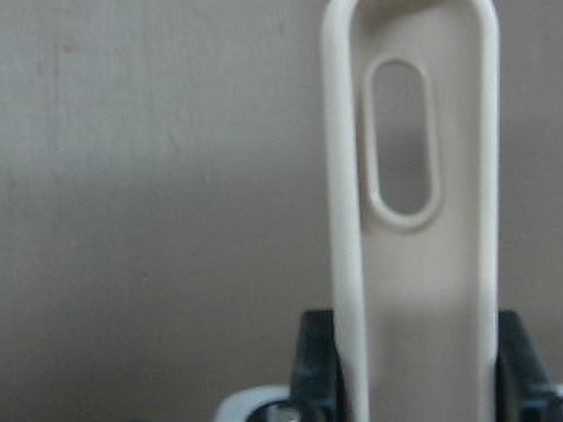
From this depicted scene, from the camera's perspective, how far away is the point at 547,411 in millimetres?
110

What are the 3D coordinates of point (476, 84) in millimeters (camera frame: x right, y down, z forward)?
(35, -23, 133)

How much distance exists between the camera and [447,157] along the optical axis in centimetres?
14.4

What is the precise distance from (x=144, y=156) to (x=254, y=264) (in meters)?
0.048

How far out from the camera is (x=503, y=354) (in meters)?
0.134

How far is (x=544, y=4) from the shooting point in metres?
0.237

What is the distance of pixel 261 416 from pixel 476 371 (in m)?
0.052

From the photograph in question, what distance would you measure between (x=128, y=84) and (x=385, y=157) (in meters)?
0.083

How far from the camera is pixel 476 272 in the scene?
0.143 m

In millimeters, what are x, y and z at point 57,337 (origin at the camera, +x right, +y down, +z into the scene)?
(-68, 38, 243)

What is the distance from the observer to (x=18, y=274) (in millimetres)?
242

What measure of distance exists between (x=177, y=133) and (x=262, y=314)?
0.063 meters

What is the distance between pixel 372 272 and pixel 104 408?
124mm

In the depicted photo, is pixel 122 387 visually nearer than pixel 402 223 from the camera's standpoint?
No

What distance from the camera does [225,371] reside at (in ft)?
0.795

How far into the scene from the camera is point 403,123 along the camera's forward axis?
0.229 metres

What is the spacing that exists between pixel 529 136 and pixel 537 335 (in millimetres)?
64

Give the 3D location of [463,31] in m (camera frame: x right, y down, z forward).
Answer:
(0.033, -0.033, 0.133)

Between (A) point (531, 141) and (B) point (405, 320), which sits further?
(A) point (531, 141)

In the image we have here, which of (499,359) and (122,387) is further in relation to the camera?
(122,387)

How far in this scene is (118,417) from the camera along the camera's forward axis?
0.243 m
